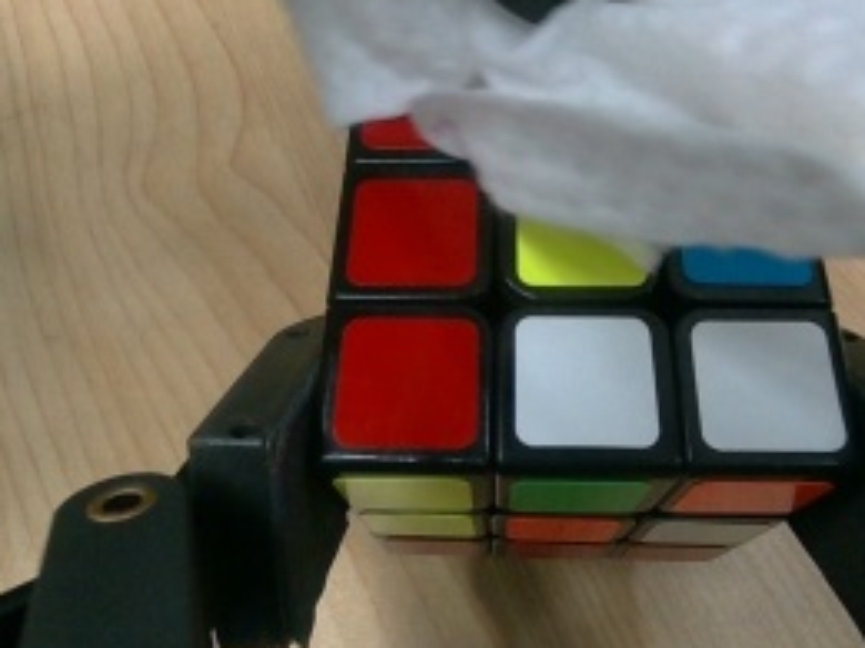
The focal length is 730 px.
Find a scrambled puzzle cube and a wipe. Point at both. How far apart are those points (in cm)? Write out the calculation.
Scrambled puzzle cube: at (583, 407), depth ≈ 7.4 cm
Wipe: at (850, 94), depth ≈ 6.9 cm
Difference across the image ≈ 3.9 cm
Depth difference = 7.4 - 6.9 = 0.5 cm
Straight-line distance = √(difference across the image² + depth difference²) = √(3.9² + 0.5²) = 3.9 cm
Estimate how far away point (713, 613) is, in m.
0.141
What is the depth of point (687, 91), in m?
0.075
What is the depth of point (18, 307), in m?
0.182
